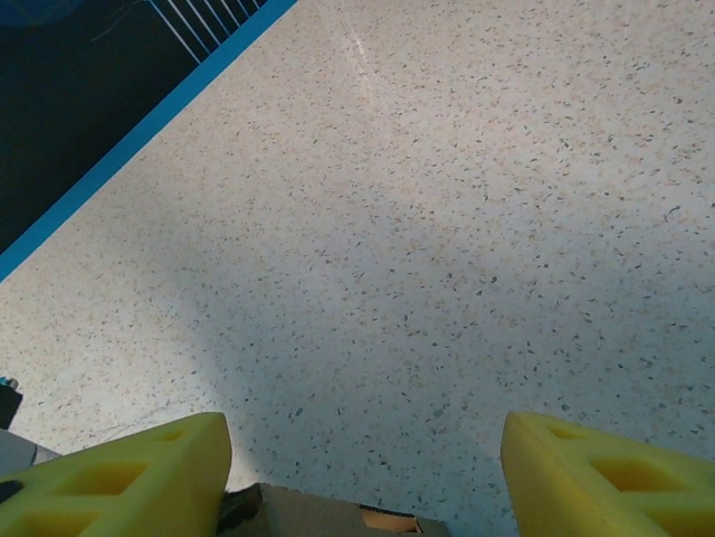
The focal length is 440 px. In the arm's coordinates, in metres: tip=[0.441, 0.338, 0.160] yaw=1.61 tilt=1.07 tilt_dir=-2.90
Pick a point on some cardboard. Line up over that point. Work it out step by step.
Cardboard: at (264, 509)
Spot straight below the gripper: (473, 499)
Offset right in the picture ≈ -0.019 m
Offset up in the picture ≈ -0.014 m
Picture right, in the arm's axes = (cos(yaw), sin(yaw)) = (cos(1.61), sin(1.61)) = (-0.039, 0.999)
Picture up, in the arm's axes = (-sin(yaw), cos(yaw)) = (-0.999, -0.039)
Move = offset right × picture right + offset up × picture up = -0.019 × (-0.039, 0.999) + (-0.014) × (-0.999, -0.039) = (0.015, -0.018) m
Goal = tip + move = (0.441, 0.338) + (0.015, -0.018) = (0.456, 0.320) m
Length of the move = √(0.015² + (-0.018)²) = 0.023 m
Lined up to begin with (within 0.02 m)? 0.023 ≥ 0.02, so no
